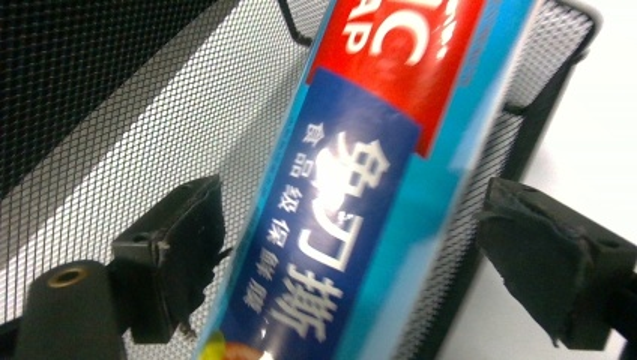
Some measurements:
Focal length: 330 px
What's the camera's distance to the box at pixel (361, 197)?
8.4 centimetres
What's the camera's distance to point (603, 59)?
19.8 centimetres
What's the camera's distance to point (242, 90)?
24.6 centimetres
